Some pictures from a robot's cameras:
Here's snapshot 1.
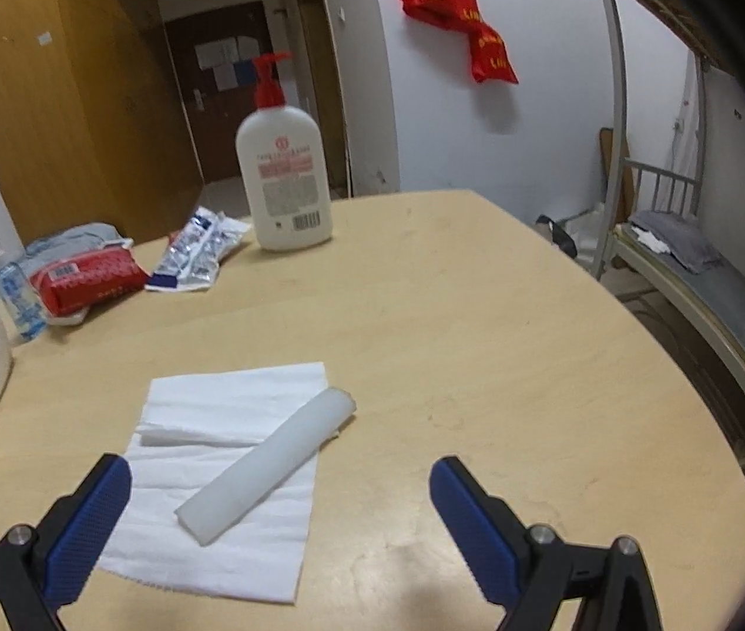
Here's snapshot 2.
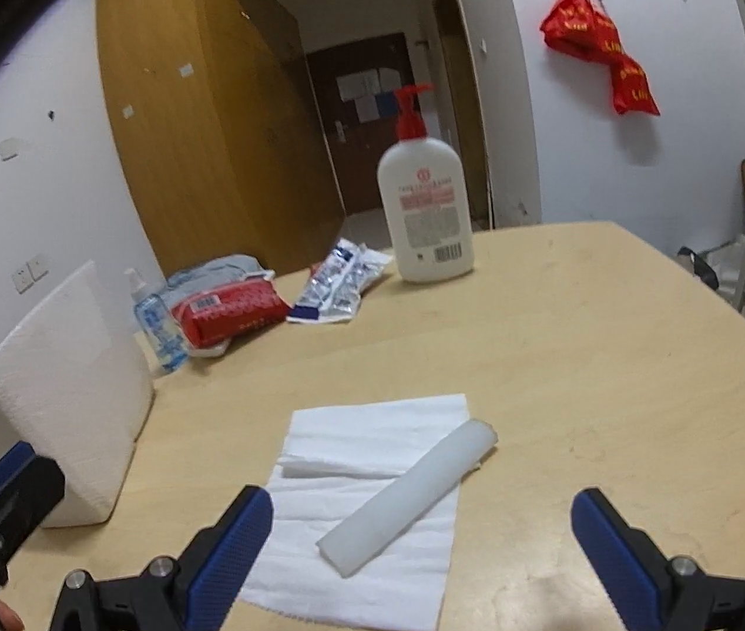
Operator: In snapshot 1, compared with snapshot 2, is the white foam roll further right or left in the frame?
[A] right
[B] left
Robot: [B]
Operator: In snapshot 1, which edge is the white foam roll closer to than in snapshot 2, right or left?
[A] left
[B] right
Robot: [A]
